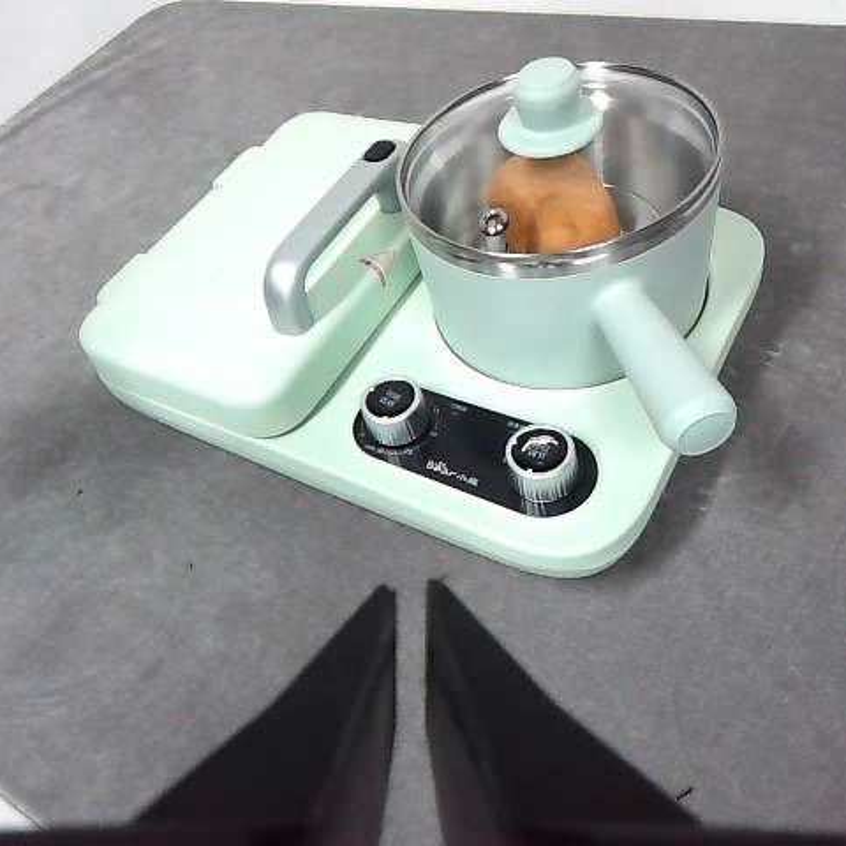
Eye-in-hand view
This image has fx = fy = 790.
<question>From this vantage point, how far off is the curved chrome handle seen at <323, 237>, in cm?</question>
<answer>Its depth is about 42.6 cm.</answer>
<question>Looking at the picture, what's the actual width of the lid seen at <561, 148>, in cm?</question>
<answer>4.5 cm wide.</answer>
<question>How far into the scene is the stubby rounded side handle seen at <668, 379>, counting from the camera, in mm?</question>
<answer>The camera is 323 mm from the stubby rounded side handle seen at <668, 379>.</answer>
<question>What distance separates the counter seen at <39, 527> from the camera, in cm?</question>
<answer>Around 51.0 cm.</answer>
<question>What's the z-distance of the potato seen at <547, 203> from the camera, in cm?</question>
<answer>About 38.5 cm from the camera.</answer>
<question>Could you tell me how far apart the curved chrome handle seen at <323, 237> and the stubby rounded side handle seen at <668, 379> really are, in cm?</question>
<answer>approx 20.1 cm</answer>
